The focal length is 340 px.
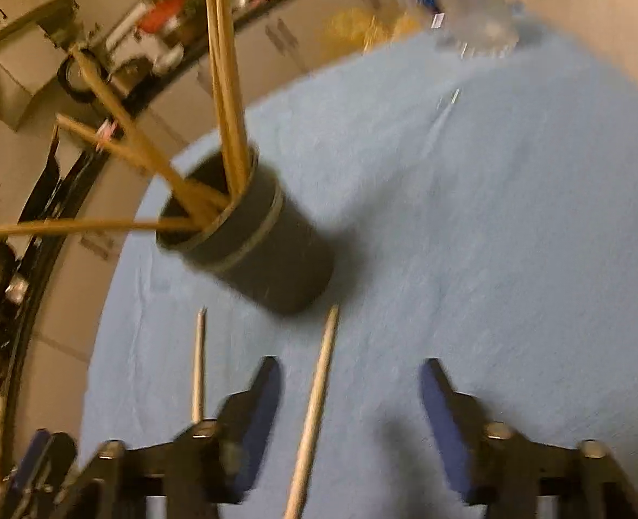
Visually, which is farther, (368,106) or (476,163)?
(368,106)

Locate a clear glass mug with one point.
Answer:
(474, 6)

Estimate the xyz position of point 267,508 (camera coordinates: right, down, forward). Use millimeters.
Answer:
(-37, 156, 167)

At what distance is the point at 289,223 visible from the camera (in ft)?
0.65

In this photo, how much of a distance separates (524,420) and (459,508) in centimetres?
5.5

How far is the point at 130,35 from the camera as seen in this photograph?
138.6 cm

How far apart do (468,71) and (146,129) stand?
1450 millimetres

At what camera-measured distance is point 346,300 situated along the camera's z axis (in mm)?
219

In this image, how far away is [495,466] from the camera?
0.193 ft

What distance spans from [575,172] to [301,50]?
4.224ft

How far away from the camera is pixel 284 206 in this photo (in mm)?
195

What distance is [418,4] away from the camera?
0.59 meters

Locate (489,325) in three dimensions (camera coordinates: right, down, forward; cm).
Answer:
(9.2, 3.5, 16.2)

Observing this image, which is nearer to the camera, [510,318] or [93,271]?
[510,318]

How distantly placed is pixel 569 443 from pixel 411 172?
215 millimetres

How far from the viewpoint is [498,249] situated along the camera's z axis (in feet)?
0.59

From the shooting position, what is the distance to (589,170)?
16.8 cm
